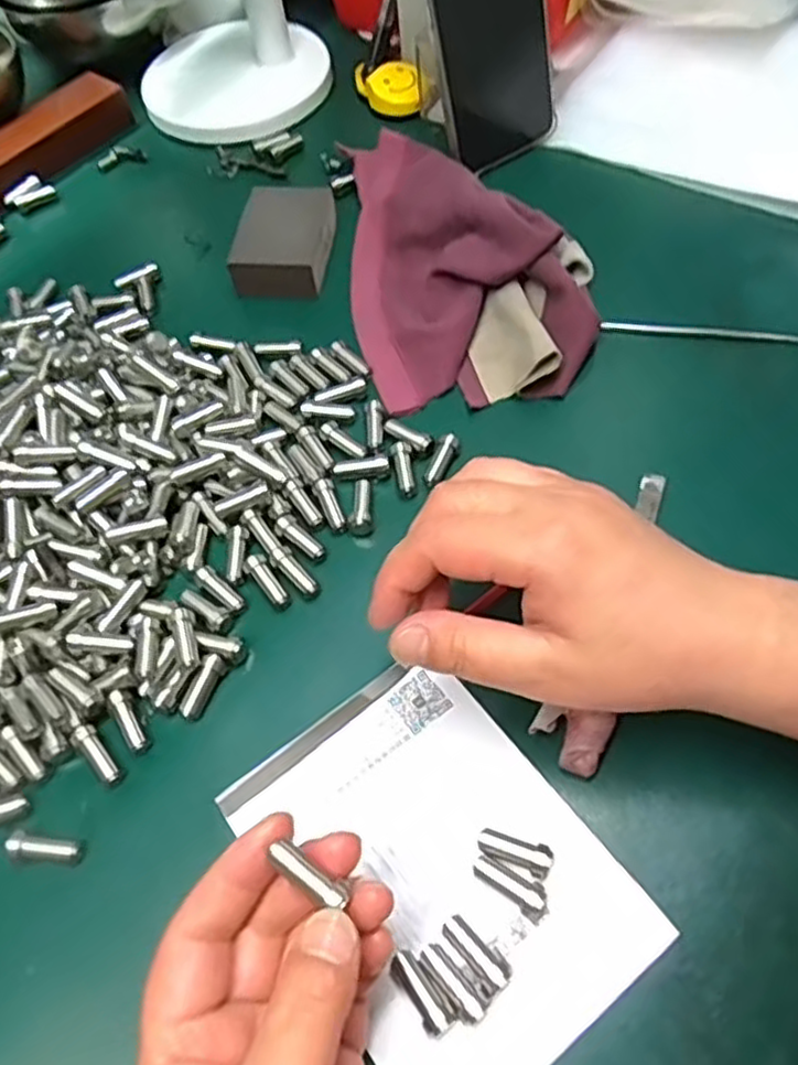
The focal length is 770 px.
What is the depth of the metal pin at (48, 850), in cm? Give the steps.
Edge pixels: (4, 844), (83, 854)
Actual span ≈ 3.0 cm
Span in pixels = √((83 - 4)² + (854 - 844)²) = 80 px
Distance from the camera = focal length × actual span / span in pixels = 770 × 3.0 / 80 = 28.9 cm
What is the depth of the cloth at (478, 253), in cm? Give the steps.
Edge pixels: (400, 134), (400, 416)
Actual span ≈ 15.7 cm
Span in pixels = 416 - 134 = 282 px
Distance from the camera = focal length × actual span / span in pixels = 770 × 15.7 / 282 = 42.9 cm
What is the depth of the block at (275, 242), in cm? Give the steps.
Edge pixels: (280, 186), (280, 298)
Actual span ≈ 6.6 cm
Span in pixels = 298 - 186 = 112 px
Distance from the camera = focal length × actual span / span in pixels = 770 × 6.6 / 112 = 45.4 cm
